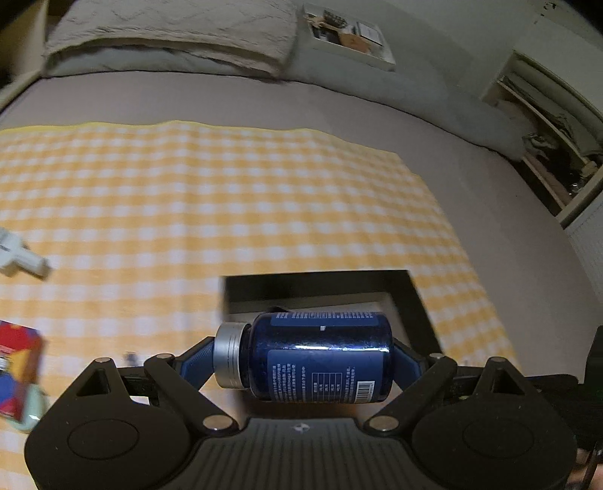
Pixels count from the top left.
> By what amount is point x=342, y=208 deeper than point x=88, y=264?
about 16.1 cm
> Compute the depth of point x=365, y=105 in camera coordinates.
about 75.0 cm
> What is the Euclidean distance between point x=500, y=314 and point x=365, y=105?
about 70.0 cm
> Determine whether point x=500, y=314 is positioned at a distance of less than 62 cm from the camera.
yes
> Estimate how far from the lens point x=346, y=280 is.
about 27.0 cm
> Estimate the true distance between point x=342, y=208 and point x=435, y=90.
about 84.2 cm
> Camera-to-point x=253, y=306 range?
about 26.0 cm
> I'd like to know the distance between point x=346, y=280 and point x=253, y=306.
about 9.2 cm
